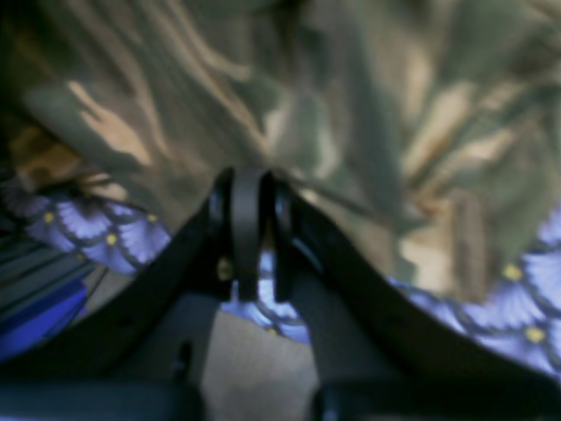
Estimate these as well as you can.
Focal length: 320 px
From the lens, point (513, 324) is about 0.14 m away.
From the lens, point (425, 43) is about 0.10 m away.
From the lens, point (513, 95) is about 0.11 m away.
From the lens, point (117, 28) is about 0.11 m away.
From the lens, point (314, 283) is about 0.08 m away.
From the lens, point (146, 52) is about 0.11 m away.
